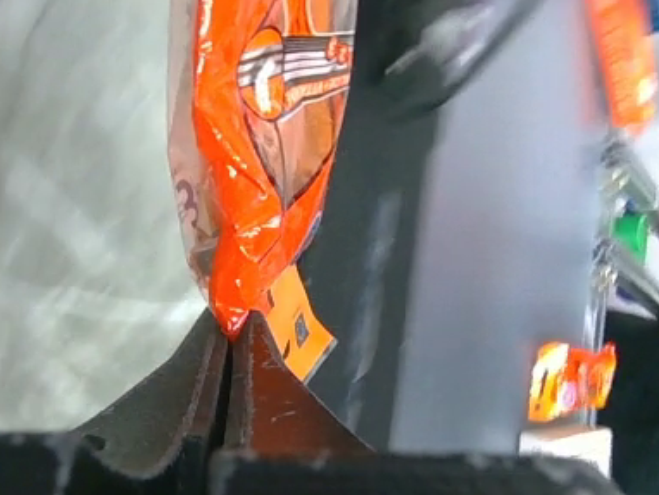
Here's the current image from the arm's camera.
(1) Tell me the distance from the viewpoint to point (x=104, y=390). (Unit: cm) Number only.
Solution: 28.5
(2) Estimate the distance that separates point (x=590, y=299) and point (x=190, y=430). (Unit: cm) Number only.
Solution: 79.2
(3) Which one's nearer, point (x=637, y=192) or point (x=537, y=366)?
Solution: point (x=537, y=366)
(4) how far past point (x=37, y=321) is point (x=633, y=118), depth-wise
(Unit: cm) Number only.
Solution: 58.1
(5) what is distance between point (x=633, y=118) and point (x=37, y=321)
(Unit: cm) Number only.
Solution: 77.4
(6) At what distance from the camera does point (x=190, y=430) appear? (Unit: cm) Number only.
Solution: 8.0
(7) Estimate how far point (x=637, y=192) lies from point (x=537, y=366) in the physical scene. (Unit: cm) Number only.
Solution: 35.2
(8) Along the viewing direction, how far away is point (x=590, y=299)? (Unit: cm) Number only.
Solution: 80.6
